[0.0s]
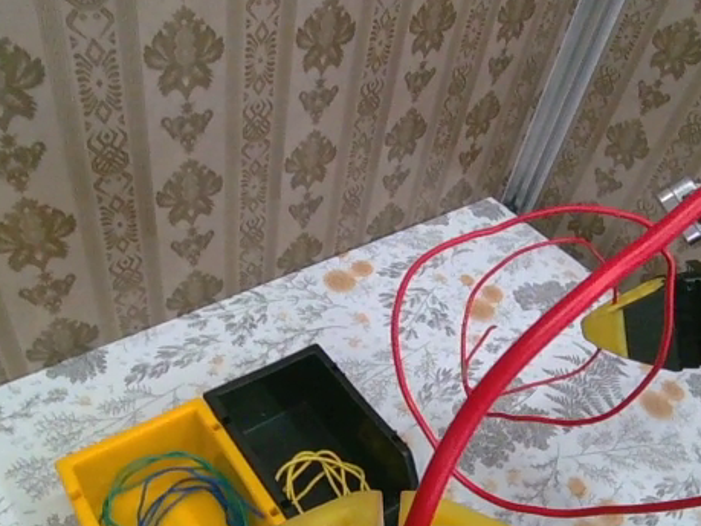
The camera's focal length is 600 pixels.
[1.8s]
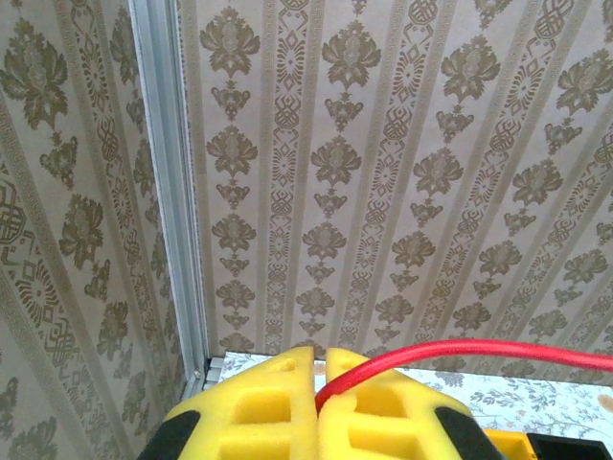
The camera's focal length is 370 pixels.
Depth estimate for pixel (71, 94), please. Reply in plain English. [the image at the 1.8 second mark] Looking through the camera, pixel (71, 94) is about 306 millimetres away.
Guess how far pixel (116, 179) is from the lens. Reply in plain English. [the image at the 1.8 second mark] Pixel (116, 179) has a depth from the camera of 391 millimetres.
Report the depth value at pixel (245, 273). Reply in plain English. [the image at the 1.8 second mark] As far as I can tell, pixel (245, 273) is 632 millimetres from the camera.
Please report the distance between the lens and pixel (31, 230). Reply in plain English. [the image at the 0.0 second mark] The camera sees pixel (31, 230) at a depth of 503 millimetres.
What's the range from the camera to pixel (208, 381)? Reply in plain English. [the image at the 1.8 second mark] Pixel (208, 381) lies at roughly 702 millimetres from the camera.
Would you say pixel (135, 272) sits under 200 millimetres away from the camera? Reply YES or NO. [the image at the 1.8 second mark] NO.
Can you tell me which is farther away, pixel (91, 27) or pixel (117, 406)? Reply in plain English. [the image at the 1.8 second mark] Between pixel (91, 27) and pixel (117, 406), the more distant from the lens is pixel (117, 406).
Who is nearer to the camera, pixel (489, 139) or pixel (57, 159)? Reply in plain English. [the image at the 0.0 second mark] Checking pixel (489, 139) against pixel (57, 159), the one with less depth is pixel (57, 159).
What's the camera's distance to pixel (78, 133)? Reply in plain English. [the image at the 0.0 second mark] In camera coordinates, pixel (78, 133) has a depth of 481 millimetres.
